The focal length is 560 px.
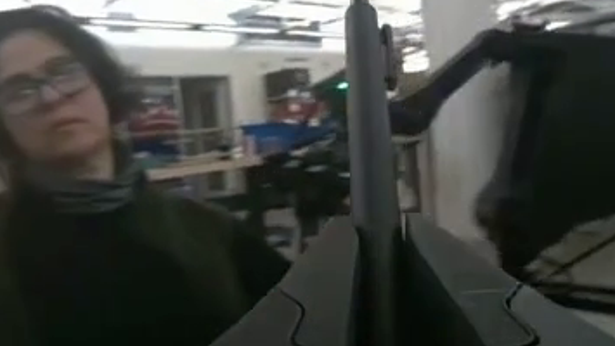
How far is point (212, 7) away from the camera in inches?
189.19

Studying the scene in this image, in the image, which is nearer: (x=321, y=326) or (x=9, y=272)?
(x=321, y=326)

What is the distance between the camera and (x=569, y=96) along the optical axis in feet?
2.792

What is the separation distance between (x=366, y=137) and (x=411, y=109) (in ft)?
2.214

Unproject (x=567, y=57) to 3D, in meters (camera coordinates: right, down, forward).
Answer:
(0.406, -0.180, 0.852)

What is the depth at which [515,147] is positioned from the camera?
843 mm

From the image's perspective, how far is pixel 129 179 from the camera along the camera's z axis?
2.439 feet

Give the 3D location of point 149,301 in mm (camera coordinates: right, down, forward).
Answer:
(-193, 157, 706)

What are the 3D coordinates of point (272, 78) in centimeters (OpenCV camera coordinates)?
(-30.3, -84.7, 499.5)

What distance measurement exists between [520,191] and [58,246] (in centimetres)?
63.3

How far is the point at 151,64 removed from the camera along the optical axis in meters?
4.684

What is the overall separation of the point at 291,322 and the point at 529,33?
34.15 inches

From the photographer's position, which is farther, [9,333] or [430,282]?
[9,333]

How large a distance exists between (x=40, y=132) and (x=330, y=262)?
0.708 metres

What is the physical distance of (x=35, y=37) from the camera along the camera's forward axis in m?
0.714

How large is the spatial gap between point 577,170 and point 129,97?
0.675 meters

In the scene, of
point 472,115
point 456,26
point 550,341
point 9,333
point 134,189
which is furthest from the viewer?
point 472,115

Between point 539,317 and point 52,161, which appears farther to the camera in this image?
point 52,161

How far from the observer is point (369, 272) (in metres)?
0.096

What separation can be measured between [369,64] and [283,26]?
506.6cm

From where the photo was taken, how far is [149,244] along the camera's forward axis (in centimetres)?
72.6

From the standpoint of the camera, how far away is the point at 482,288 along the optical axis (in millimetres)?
75

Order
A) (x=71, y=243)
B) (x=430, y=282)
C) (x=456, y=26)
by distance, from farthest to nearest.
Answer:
(x=456, y=26) > (x=71, y=243) > (x=430, y=282)
